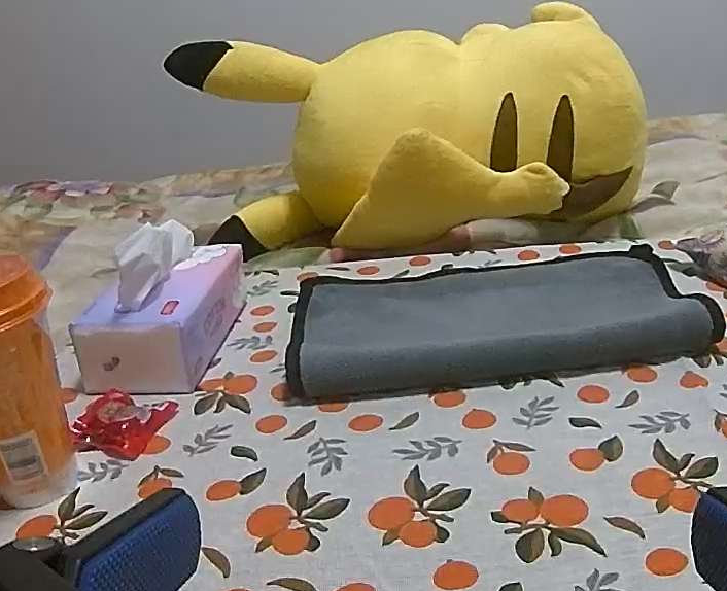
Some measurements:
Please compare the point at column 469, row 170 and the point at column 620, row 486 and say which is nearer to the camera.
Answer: point at column 620, row 486
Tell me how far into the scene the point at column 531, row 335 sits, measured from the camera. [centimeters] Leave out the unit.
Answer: 50.9
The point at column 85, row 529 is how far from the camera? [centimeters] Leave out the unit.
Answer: 40.0
